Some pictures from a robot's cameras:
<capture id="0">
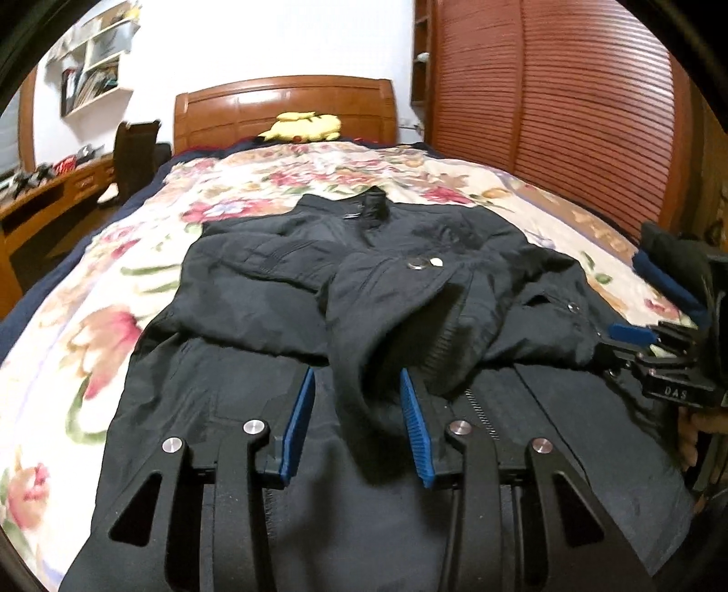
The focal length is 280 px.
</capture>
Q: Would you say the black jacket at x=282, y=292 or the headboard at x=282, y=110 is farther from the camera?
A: The headboard.
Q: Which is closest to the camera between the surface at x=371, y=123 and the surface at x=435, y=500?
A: The surface at x=435, y=500.
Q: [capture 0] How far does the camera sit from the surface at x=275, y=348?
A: 20.7 cm.
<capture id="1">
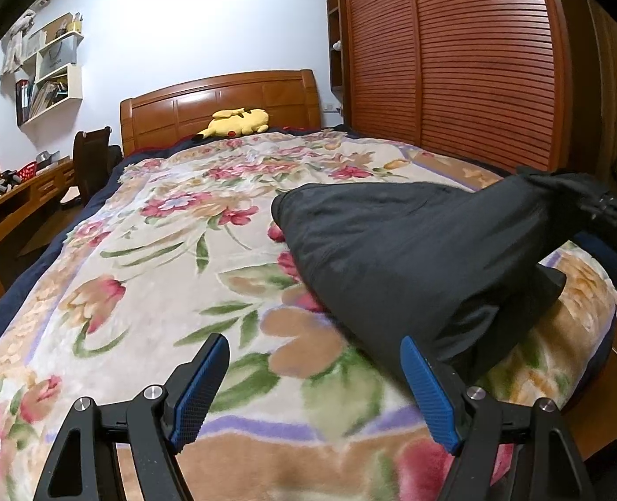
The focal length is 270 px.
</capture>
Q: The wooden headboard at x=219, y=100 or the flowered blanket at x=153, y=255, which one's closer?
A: The flowered blanket.
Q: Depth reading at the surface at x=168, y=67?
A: 136.4 cm.
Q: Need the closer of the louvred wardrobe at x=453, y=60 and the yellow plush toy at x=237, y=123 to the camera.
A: The louvred wardrobe.
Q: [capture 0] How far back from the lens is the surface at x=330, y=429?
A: 15.5 cm.
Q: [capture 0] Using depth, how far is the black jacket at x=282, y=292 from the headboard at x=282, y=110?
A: 157.5 cm.
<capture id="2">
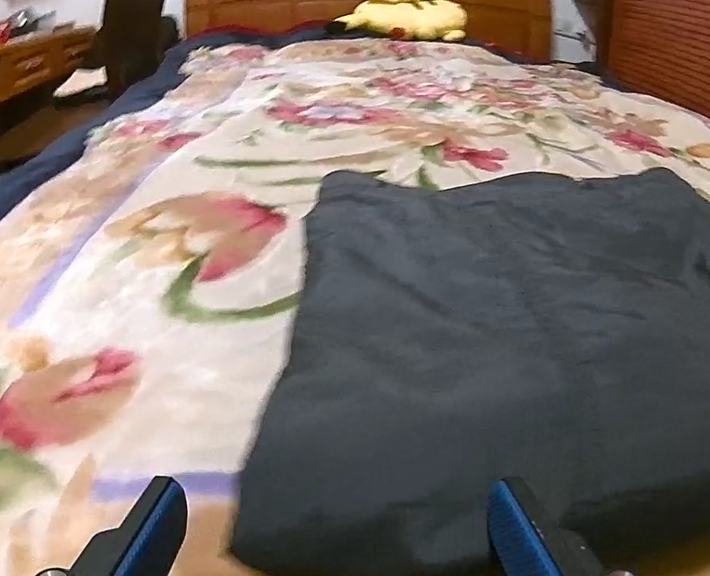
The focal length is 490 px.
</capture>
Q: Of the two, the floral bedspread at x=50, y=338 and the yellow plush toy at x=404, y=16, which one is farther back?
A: The yellow plush toy.
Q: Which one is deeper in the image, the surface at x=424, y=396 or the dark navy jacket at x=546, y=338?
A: The dark navy jacket at x=546, y=338.
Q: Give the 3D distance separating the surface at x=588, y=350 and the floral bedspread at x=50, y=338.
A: 26.1 cm.
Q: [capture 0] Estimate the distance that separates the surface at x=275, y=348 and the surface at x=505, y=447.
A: 17.5 cm.
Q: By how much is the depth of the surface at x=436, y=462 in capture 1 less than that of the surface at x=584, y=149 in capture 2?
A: 47.8 cm.
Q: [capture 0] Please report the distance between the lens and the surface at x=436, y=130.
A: 130.9 cm.
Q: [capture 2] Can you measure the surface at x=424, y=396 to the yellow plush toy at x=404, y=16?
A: 162.8 cm.
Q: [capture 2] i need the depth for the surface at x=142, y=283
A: 28.5 cm.
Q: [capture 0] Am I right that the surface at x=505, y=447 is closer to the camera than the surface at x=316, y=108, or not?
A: Yes.
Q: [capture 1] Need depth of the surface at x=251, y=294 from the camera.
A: 32.0 cm.
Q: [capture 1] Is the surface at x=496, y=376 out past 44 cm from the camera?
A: No.
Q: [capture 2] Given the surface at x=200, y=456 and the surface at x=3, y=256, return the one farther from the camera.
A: The surface at x=3, y=256.
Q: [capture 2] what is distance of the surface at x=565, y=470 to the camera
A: 12.0 cm.
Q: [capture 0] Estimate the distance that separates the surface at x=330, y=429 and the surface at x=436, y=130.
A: 162.3 cm.
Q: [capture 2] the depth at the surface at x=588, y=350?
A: 15.8 cm.
